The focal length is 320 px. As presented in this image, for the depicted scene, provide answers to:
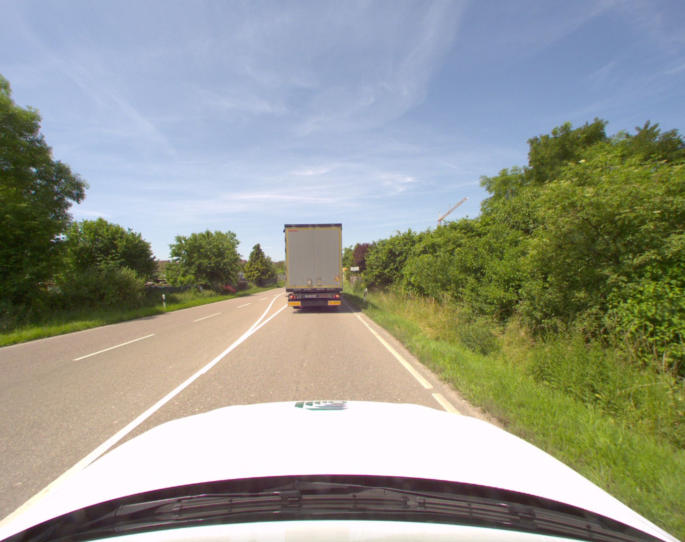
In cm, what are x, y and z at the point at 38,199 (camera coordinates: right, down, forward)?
(-1348, -312, 1328)

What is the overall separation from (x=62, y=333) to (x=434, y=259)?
14.2 metres

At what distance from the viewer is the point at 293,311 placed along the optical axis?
15210 millimetres

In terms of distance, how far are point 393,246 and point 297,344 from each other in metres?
13.6

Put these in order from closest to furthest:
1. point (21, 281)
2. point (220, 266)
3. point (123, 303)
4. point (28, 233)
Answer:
point (21, 281) < point (28, 233) < point (123, 303) < point (220, 266)

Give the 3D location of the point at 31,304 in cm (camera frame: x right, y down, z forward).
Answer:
(-1234, 129, 1176)

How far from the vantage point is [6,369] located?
5510mm

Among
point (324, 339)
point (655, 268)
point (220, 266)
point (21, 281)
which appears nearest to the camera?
point (655, 268)

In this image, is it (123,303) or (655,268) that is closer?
(655,268)

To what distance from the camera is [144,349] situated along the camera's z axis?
6938 millimetres

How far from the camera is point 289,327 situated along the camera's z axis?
10.1 meters

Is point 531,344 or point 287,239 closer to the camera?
point 531,344

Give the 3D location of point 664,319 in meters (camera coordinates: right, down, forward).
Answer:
(4.86, 0.74, 5.32)

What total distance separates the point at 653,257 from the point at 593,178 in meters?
2.09

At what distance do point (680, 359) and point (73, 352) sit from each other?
11214 millimetres

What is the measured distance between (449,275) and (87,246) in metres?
20.0

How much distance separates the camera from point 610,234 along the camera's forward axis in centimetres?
753

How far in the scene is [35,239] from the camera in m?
11.8

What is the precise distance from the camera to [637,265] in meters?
6.61

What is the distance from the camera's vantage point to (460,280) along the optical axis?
38.2 ft

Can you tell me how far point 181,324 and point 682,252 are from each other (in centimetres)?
1284

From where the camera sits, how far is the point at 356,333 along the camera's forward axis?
8.85 m
